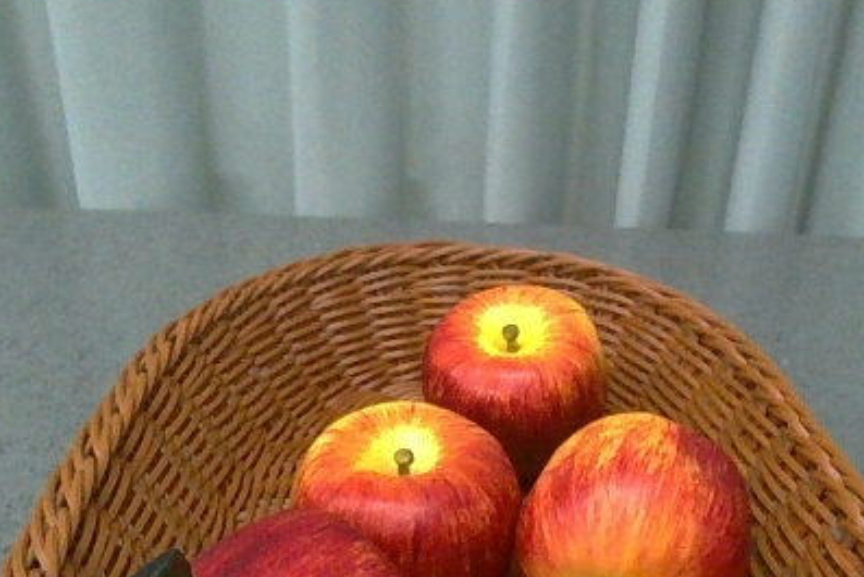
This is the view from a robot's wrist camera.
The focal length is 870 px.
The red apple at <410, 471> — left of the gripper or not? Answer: yes
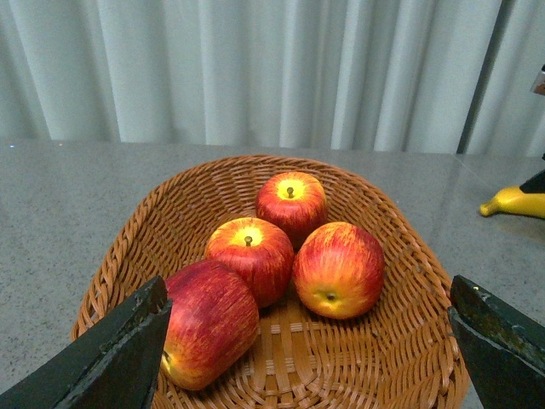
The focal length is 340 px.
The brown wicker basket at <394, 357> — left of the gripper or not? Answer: no
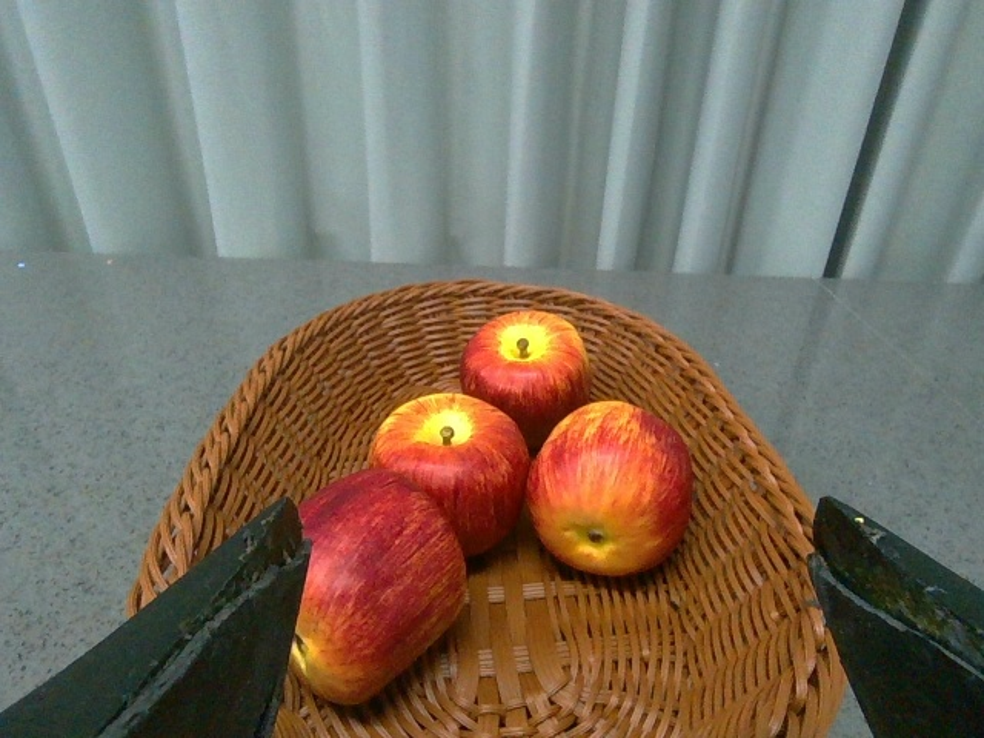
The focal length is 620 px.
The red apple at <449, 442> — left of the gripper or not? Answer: yes
